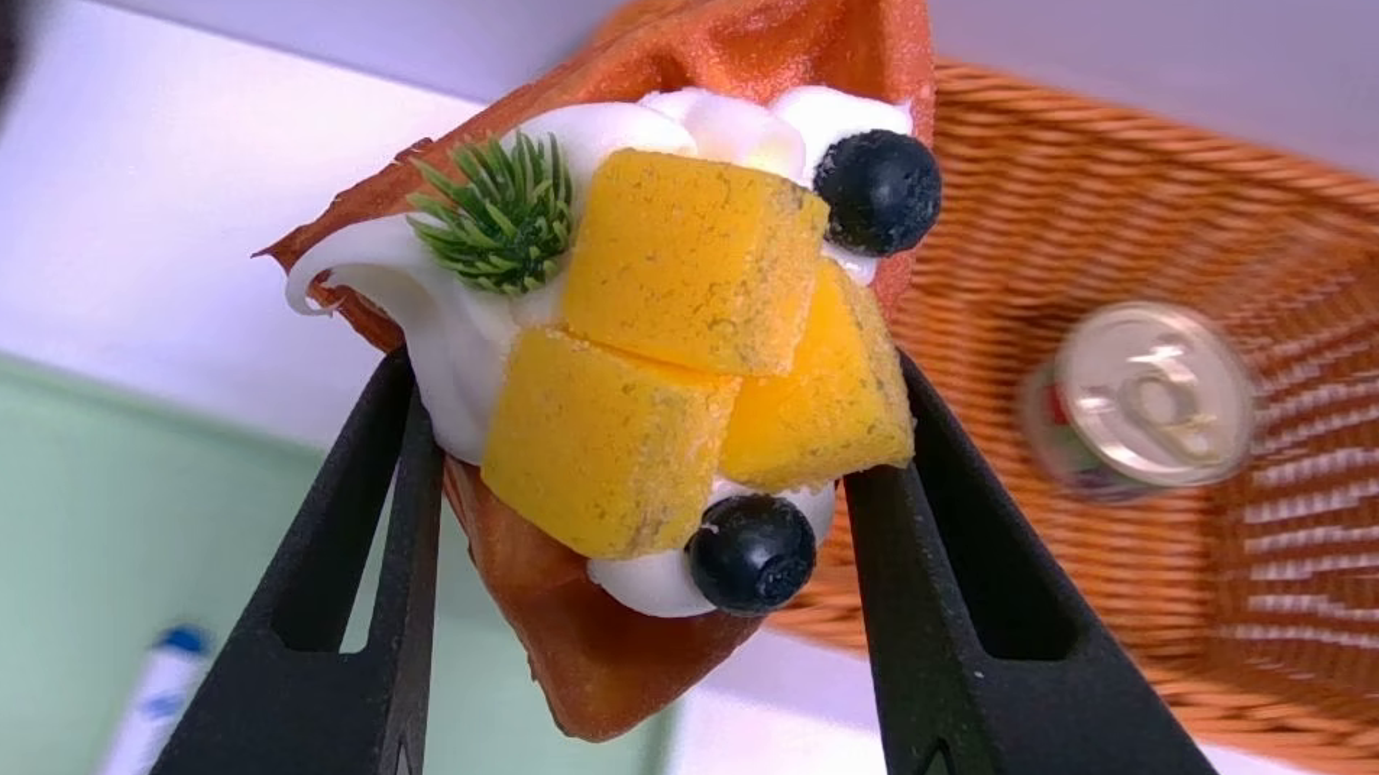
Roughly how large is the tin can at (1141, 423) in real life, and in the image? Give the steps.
True size ≈ 6.3 cm
Edge pixels: (1117, 305), (1156, 492)
Size in the image = √((1156 - 1117)² + (492 - 305)²) = 191 px
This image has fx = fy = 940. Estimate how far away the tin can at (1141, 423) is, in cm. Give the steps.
Depth = focal length · true size / size in the image = 940 · 6.3 / 191 = 31.0 cm
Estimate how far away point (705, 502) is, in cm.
10.2
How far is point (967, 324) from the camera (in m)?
0.365
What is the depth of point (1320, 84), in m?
0.288
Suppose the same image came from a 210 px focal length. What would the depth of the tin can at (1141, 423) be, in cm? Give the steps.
Depth = focal length · true size / size in the image = 210 · 6.3 / 191 = 6.9 cm
